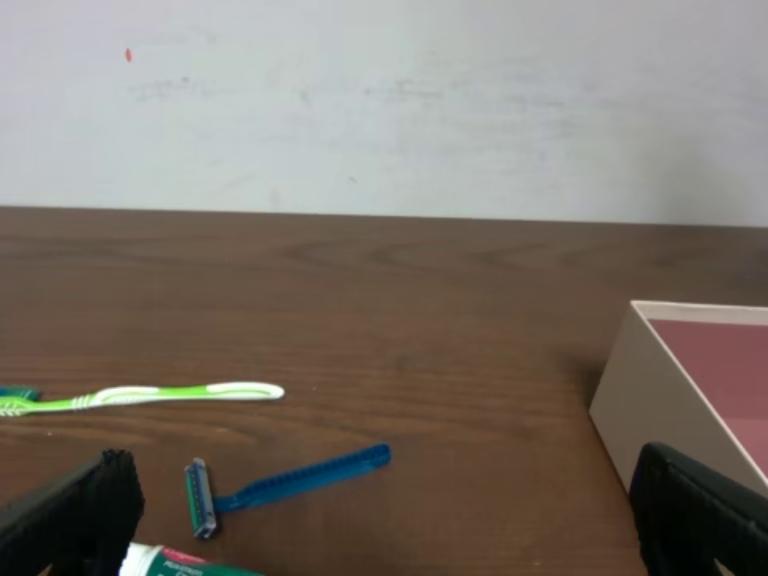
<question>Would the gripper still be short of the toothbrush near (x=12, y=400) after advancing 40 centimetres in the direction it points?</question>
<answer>no</answer>
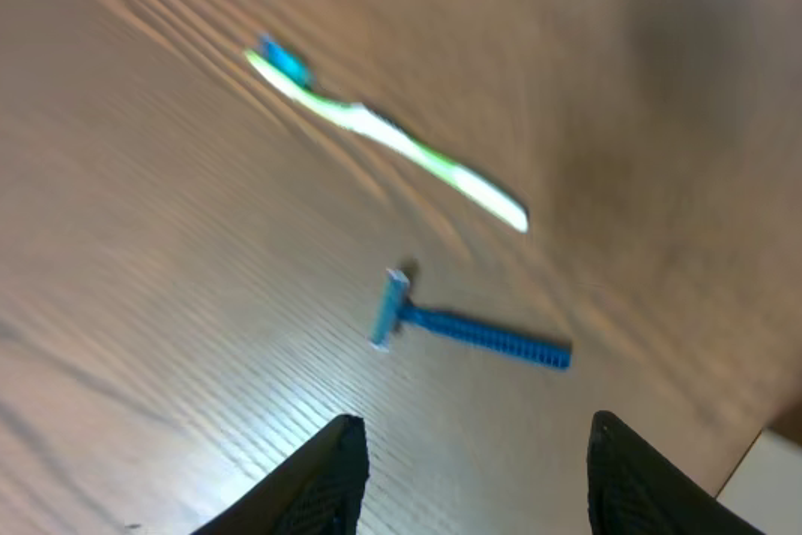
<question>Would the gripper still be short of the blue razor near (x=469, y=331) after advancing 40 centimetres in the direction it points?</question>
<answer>no</answer>
